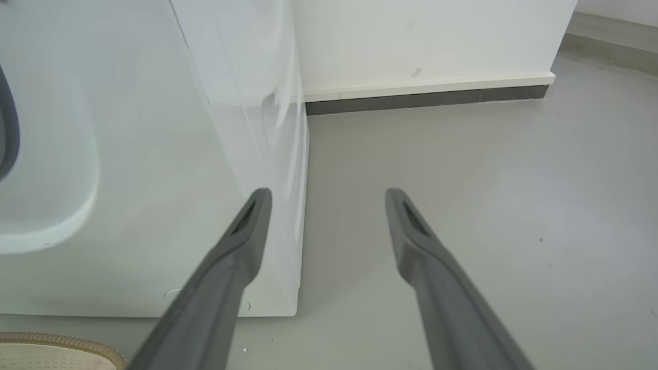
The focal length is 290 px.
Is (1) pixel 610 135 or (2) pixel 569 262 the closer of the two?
(2) pixel 569 262

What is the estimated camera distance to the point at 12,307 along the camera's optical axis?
42.7cm

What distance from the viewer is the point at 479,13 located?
66.6 cm

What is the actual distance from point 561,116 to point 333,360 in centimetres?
82.8

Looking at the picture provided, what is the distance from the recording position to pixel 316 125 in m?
0.834

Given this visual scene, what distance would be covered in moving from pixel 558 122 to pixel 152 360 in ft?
3.142

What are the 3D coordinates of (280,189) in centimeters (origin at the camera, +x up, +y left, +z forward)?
(-0.6, 6.2, 36.4)

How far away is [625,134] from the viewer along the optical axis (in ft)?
2.271

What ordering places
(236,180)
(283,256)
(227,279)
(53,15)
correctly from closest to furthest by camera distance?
(227,279), (53,15), (236,180), (283,256)

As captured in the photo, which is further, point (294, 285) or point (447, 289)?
point (294, 285)

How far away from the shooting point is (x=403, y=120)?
806 mm

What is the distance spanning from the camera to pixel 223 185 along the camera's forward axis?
224 mm

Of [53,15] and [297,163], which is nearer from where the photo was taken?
[53,15]

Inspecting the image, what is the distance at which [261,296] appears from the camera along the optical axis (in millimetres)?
381

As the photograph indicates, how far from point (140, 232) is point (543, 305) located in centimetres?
55.6

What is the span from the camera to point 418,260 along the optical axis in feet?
0.276

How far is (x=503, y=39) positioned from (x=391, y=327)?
72.2cm

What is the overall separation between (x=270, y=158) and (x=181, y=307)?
0.270 metres

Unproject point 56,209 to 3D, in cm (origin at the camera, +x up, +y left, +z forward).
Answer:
(-2.4, 27.0, 27.3)

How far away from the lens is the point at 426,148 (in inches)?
28.22

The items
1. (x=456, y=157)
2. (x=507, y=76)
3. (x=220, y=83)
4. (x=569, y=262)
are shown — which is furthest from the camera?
(x=507, y=76)

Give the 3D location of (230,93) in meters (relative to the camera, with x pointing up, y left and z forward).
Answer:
(0.069, 0.074, 0.213)

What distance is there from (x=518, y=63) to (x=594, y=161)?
305mm
